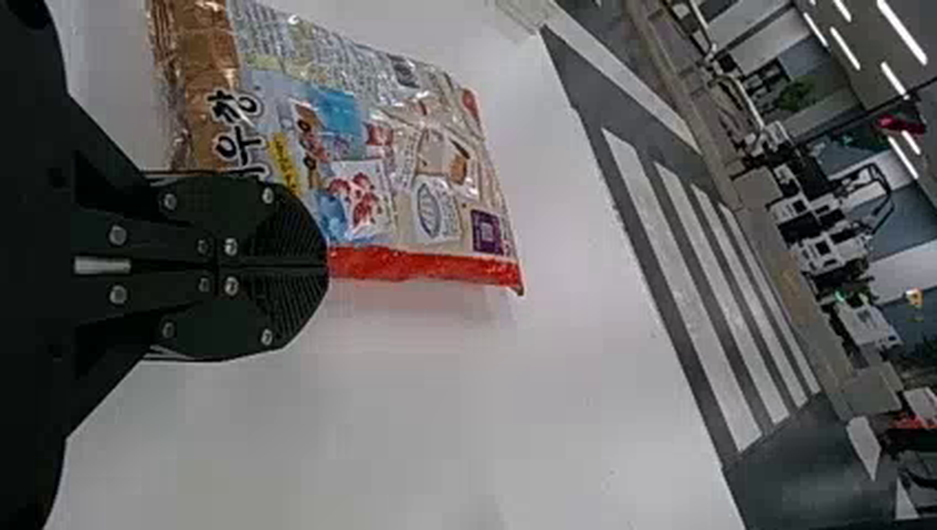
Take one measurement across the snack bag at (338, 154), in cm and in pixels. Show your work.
Actual span ≈ 19.3 cm
Edges: (167, 92), (507, 216)
Span in pixels = √((507 - 167)² + (216 - 92)²) = 362 px
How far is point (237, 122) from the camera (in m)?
0.205
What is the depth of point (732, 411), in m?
2.865
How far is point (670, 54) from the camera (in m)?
6.959
